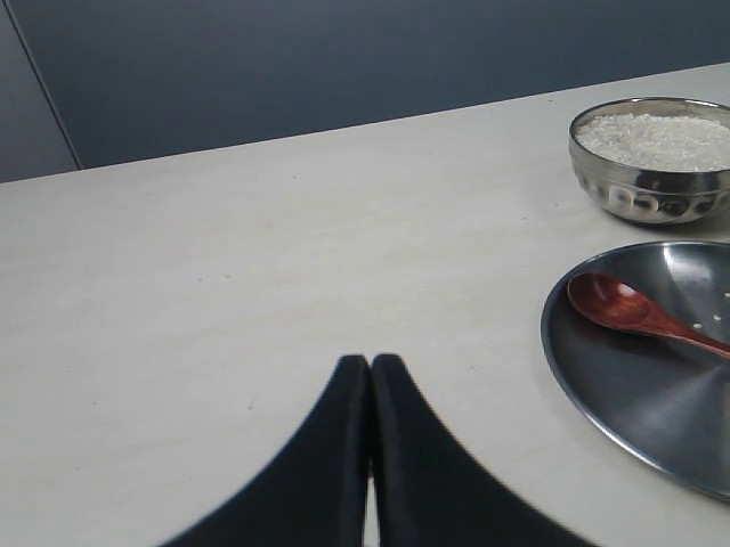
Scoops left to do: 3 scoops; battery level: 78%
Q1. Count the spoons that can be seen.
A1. One spoon.

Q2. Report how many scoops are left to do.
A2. There are 3 scoops left to do.

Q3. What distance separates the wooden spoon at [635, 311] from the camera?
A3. approx. 0.357 m

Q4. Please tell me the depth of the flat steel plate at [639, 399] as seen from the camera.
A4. approx. 0.311 m

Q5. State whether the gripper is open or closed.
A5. It is closed.

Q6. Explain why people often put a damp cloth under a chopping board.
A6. A damp cloth keeps the board from sliding around while they cut.

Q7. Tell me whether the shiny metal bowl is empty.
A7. No, it isn't empty.

